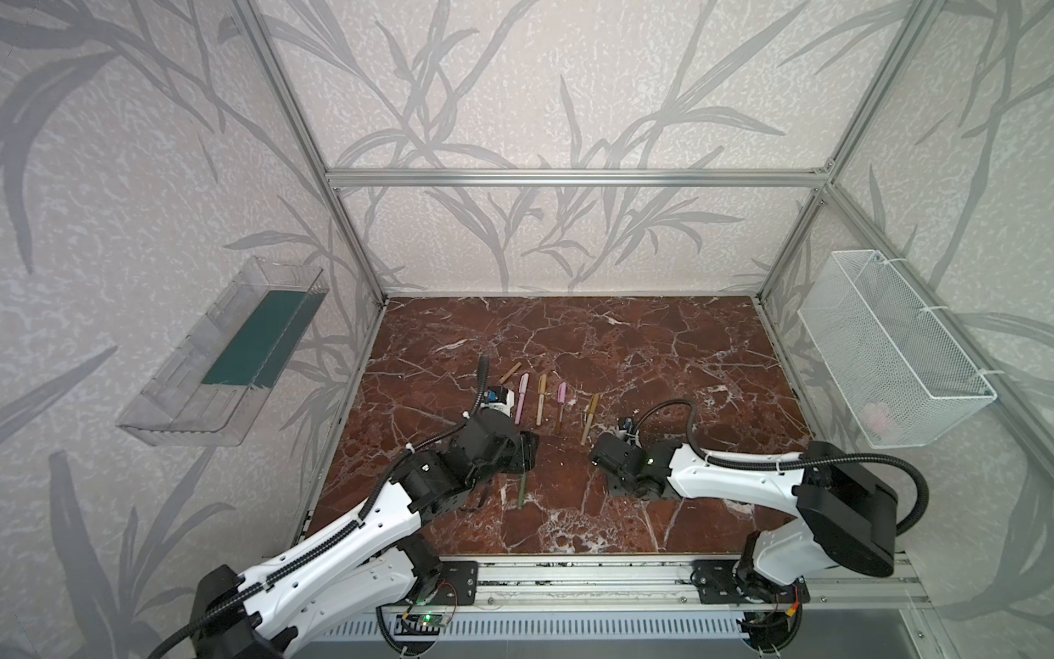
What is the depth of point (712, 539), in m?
0.810
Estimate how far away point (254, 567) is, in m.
0.430
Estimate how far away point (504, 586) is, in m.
0.760
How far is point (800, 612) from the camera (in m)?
0.717
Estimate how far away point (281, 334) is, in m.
0.661
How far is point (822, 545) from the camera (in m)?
0.465
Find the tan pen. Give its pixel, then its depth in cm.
(543, 379), 103.8 cm
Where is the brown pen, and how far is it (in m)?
(515, 367), 1.068 m
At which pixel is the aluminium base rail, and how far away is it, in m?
(657, 585), 0.766 m
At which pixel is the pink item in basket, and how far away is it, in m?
(874, 416), 0.748 m
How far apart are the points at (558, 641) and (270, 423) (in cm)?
68.8
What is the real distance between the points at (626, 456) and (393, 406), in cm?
61.3
